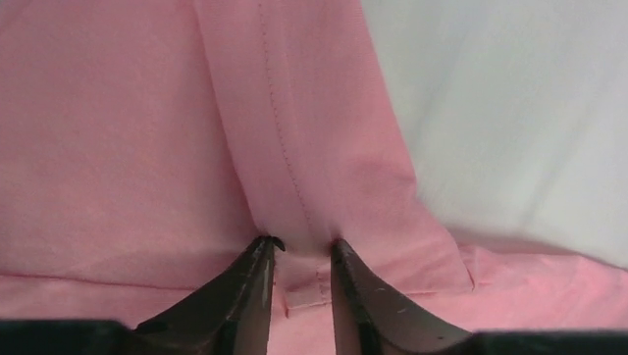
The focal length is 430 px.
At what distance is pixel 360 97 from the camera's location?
0.142m

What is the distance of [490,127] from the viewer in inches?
7.00

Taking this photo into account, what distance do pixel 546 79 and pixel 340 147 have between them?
9.9cm

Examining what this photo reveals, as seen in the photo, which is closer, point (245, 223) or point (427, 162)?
point (245, 223)

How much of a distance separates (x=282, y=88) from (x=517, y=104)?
10.6 cm

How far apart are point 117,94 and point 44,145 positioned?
0.074ft

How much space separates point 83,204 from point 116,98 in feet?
0.102

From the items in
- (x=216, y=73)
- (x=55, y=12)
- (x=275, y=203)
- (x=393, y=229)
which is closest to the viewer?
(x=55, y=12)

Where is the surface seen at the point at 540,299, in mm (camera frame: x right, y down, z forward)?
(131, 71, 247)

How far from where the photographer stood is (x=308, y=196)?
14.6cm

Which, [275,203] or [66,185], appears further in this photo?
[275,203]

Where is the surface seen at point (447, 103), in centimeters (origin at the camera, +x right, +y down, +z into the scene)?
(5.0, -2.8, 16.3)

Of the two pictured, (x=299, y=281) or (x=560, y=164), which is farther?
(x=560, y=164)

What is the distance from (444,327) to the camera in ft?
0.242

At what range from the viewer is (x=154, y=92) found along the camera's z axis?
0.377ft

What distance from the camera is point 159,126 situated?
0.389 feet

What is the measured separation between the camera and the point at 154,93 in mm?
115

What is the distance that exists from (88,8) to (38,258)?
0.069 meters

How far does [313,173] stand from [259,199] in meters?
0.020

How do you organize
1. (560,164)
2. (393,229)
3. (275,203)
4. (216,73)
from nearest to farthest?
(216,73) → (275,203) → (393,229) → (560,164)

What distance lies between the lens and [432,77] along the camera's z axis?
15.5cm

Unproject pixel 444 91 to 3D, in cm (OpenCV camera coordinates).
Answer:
(4.8, -3.2, 15.9)

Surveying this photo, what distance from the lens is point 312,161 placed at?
0.142 metres
